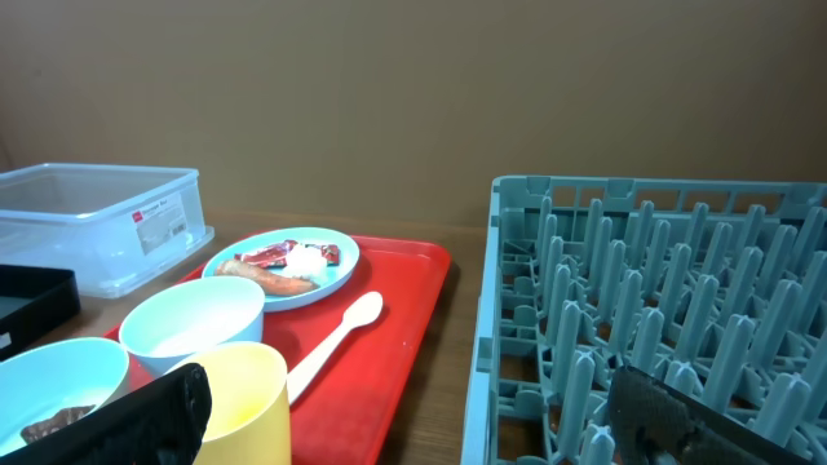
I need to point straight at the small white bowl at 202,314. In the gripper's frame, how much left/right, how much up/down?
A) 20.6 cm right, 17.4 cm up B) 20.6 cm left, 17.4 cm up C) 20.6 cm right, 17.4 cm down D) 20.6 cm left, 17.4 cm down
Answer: D) 20.6 cm left, 17.4 cm down
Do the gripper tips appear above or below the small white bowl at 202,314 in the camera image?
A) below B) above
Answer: A) below
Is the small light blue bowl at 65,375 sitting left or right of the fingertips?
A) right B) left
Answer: B) left
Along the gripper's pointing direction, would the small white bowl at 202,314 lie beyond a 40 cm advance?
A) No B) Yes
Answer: A) No
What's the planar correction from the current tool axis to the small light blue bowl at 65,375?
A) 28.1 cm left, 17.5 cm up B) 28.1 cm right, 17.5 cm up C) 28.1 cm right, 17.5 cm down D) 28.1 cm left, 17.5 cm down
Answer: D) 28.1 cm left, 17.5 cm down
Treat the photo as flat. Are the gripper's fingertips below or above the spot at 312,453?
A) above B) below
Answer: A) above
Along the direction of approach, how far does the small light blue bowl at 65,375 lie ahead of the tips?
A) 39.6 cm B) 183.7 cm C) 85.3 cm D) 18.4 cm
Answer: D) 18.4 cm
